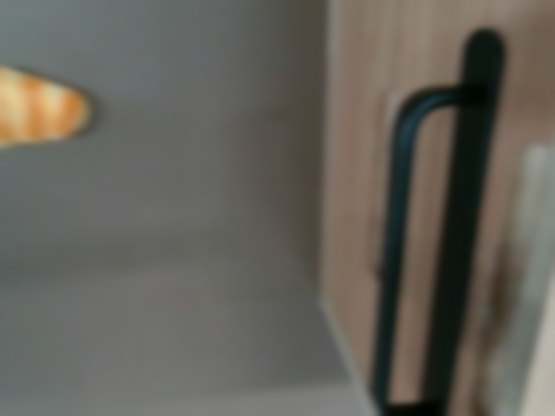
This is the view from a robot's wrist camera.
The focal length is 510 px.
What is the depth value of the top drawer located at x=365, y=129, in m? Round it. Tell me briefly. About 0.36 meters from the camera.
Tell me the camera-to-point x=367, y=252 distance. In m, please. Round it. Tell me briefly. Maybe 0.36 meters.
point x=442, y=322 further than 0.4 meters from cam Nope.
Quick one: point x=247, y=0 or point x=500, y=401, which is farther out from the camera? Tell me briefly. Point x=247, y=0 is the farther one.
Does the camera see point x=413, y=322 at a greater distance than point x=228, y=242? Nope.
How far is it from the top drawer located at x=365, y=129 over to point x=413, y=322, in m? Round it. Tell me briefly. Just about 0.14 meters.
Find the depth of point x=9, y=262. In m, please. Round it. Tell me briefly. I'd estimate 0.47 meters.
